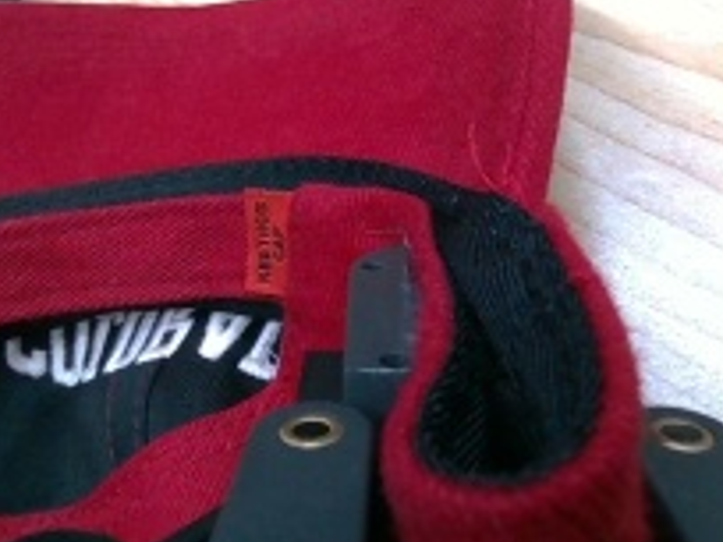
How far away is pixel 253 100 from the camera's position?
18.0cm

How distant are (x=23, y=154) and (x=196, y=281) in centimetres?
7.8

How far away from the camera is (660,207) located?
0.138m

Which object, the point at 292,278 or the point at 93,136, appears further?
the point at 93,136

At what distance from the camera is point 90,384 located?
0.137 metres

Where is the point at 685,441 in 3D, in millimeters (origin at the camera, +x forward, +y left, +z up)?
(77, -33, -17)

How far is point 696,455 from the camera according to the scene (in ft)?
0.242

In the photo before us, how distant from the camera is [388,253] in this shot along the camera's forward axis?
0.109 meters

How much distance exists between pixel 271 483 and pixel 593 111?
115mm

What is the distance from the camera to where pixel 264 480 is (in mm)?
69

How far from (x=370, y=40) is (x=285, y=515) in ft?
0.434

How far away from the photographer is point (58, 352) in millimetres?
145

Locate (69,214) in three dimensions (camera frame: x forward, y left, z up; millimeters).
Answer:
(137, 51, 10)

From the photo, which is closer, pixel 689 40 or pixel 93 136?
pixel 689 40

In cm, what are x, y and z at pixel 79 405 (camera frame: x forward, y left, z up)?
(13.5, 4.9, -2.3)

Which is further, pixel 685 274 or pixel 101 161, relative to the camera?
pixel 101 161

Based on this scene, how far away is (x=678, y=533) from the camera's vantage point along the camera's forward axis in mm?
62

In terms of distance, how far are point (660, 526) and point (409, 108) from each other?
4.36 inches

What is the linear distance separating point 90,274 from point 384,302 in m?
0.068

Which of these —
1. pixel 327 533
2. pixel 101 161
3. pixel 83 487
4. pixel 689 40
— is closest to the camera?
pixel 327 533

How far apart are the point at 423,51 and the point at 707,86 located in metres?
0.058

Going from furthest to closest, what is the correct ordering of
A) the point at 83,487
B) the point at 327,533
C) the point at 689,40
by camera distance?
1. the point at 689,40
2. the point at 83,487
3. the point at 327,533

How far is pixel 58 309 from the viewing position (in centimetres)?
14.1
